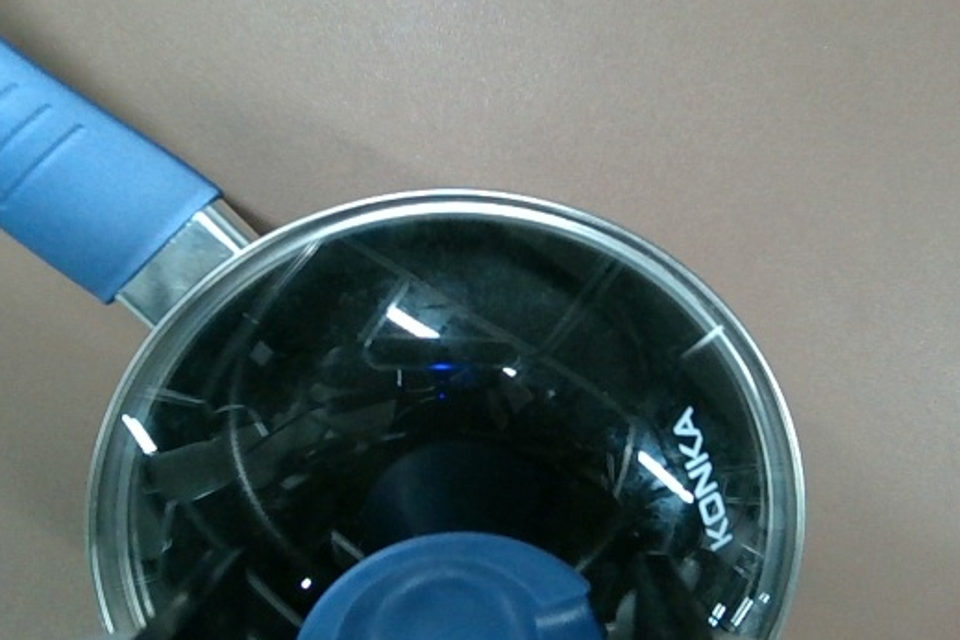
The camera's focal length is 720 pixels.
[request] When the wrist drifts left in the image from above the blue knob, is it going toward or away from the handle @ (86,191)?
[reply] Toward
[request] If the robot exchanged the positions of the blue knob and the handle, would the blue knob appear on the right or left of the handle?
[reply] Left
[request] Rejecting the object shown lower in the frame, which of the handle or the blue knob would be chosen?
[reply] The handle
